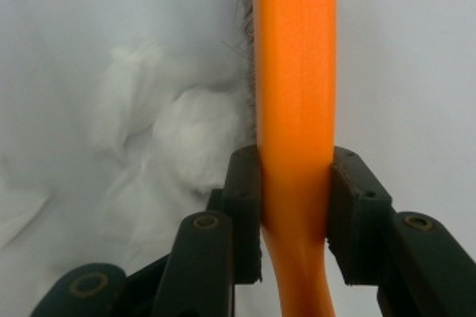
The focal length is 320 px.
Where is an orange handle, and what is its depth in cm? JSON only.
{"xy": [292, 3], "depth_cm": 8.3}
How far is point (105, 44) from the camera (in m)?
0.156
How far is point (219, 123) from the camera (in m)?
0.153
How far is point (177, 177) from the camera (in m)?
0.152
